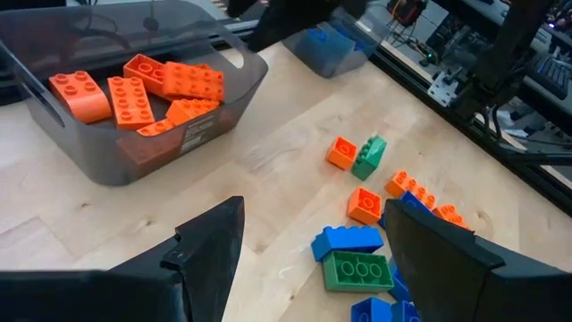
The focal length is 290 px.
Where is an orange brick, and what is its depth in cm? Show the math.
Pixel: (76, 89)
Edge pixels: (63, 74), (100, 119)
Apparent span = √((100 - 63)² + (119 - 74)²) = 58 px
Real span ≈ 5.3 cm
Depth = focal length · real span / apparent span = 290 · 5.3 / 58 = 26.5 cm
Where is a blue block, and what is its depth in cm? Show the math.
Pixel: (350, 240)
Edge pixels: (311, 245), (379, 234)
Apparent span = √((379 - 311)² + (245 - 234)²) = 69 px
Real span ≈ 7.1 cm
Depth = focal length · real span / apparent span = 290 · 7.1 / 69 = 29.8 cm
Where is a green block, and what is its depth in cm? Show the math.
Pixel: (356, 271)
Edge pixels: (357, 292), (359, 253)
Apparent span = √((359 - 357)² + (292 - 253)²) = 39 px
Real span ≈ 3.6 cm
Depth = focal length · real span / apparent span = 290 · 3.6 / 39 = 26.8 cm
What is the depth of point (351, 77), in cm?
57.2
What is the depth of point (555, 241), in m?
0.495
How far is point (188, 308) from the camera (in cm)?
6.2
